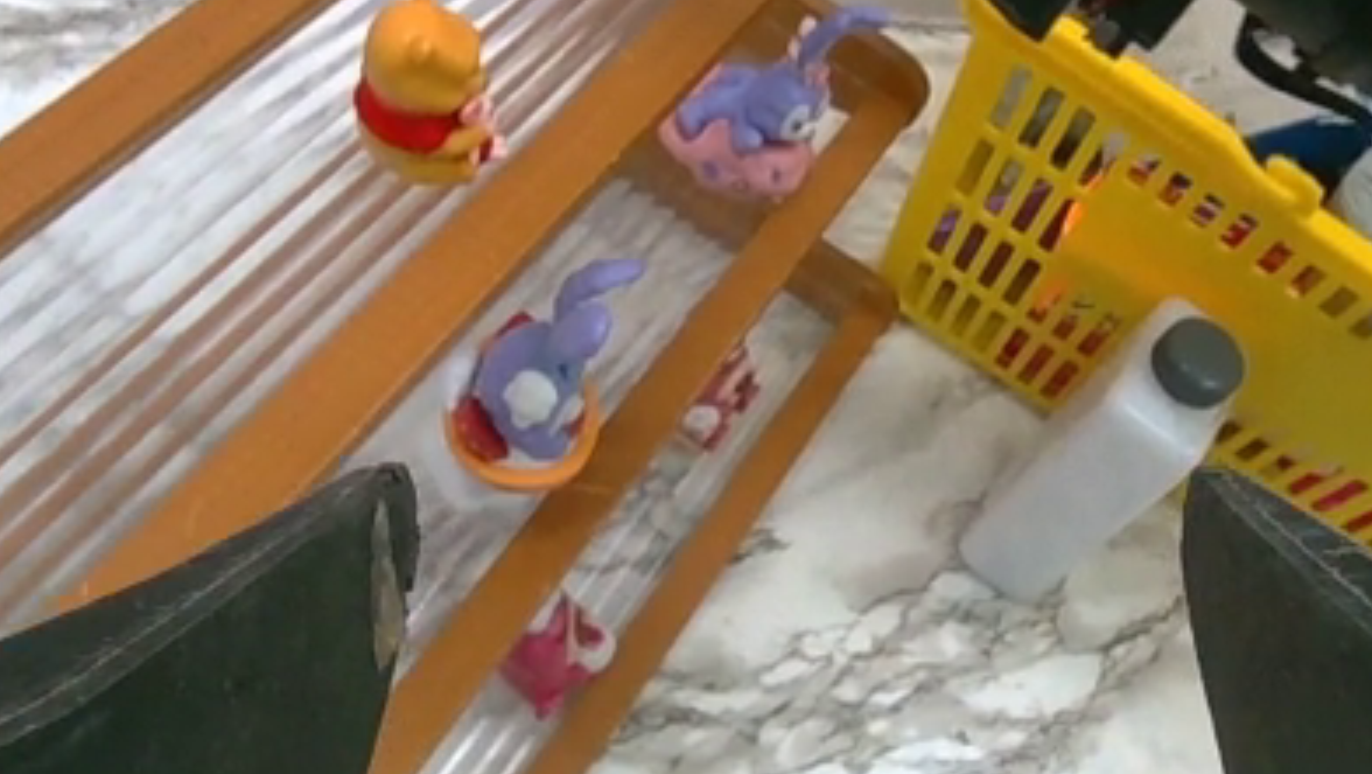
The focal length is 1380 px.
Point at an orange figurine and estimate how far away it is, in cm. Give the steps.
Pixel: (418, 103)
Endpoints: (356, 100), (486, 71)
Size in pixels = √((486 − 356)² + (100 − 71)²) = 133 px
Real size ≈ 3.1 cm
Distance from the camera = focal length × real size ÷ size in pixels = 1380 × 3.1 ÷ 133 = 32.2 cm
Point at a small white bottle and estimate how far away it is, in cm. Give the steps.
Pixel: (1135, 429)
Endpoints: (1059, 414), (1154, 503)
Size in pixels = √((1154 − 1059)² + (503 − 414)²) = 130 px
Real size ≈ 5.3 cm
Distance from the camera = focal length × real size ÷ size in pixels = 1380 × 5.3 ÷ 130 = 56.3 cm
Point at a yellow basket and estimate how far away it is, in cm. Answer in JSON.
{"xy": [1079, 194], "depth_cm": 58.3}
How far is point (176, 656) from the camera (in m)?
0.098
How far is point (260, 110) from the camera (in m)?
0.330
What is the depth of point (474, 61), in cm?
30.9
